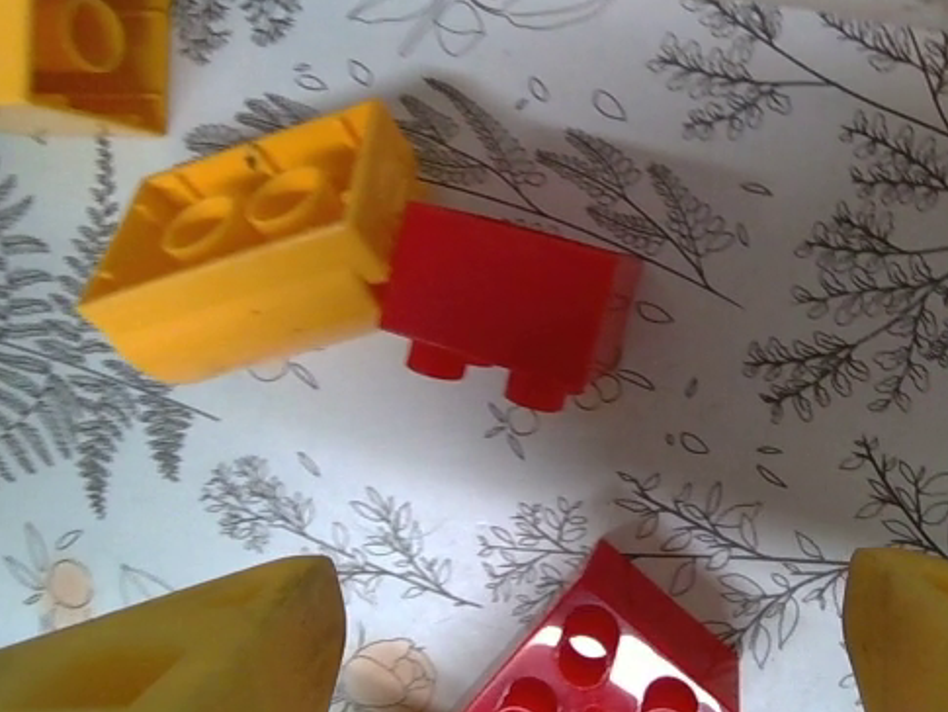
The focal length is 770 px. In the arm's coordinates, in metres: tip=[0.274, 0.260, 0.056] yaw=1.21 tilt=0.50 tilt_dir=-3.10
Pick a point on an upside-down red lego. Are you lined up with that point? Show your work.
Upside-down red lego: pixel (589, 699)
Spot straight below the gripper: (640, 501)
Gap right in the picture ≈ -0.006 m
Gap up in the picture ≈ -0.026 m
Picture right, in the arm's axes = (cos(yaw), sin(yaw)) = (cos(1.21), sin(1.21)) = (0.353, 0.936)
Picture up, in the arm's axes = (-sin(yaw), cos(yaw)) = (-0.936, 0.353)
Move = gap right × picture right + gap up × picture up = -0.006 × (0.353, 0.936) + (-0.026) × (-0.936, 0.353) = (0.022, -0.015) m
Goal = tip + move = (0.274, 0.260) + (0.022, -0.015) = (0.296, 0.245) m
Length of the move = √(0.022² + (-0.015)²) = 0.027 m
Lined up (within 0.02 m)? 0.027 ≥ 0.02, so no
